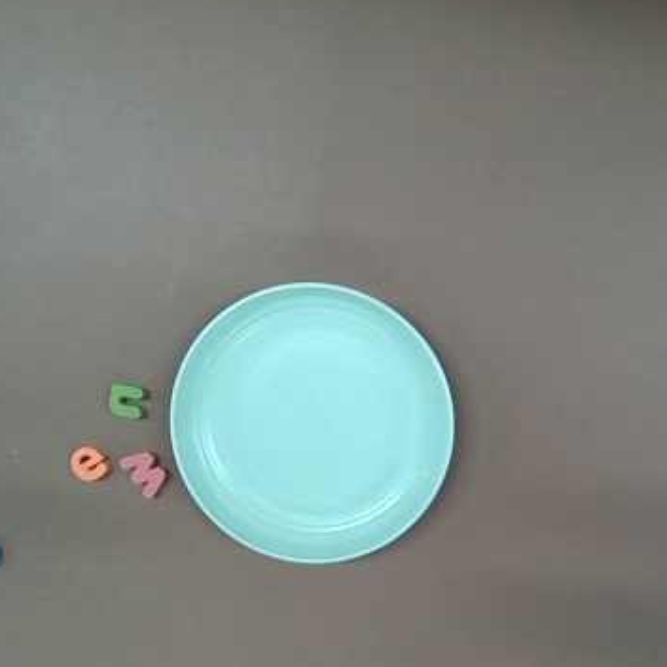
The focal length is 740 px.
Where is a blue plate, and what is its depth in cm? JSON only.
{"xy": [311, 406], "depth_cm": 52.8}
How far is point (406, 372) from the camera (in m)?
0.515
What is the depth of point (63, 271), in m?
0.526
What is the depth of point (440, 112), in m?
0.495
